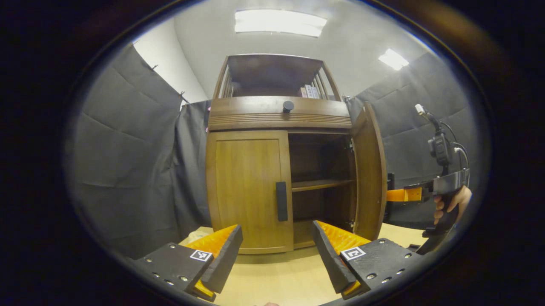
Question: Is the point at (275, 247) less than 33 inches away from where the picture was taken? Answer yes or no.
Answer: Yes

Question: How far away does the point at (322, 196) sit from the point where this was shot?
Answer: Around 32.6 inches

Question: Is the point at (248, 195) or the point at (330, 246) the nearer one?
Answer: The point at (330, 246)

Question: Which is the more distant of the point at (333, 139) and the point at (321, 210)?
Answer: The point at (321, 210)

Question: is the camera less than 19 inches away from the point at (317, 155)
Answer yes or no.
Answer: No

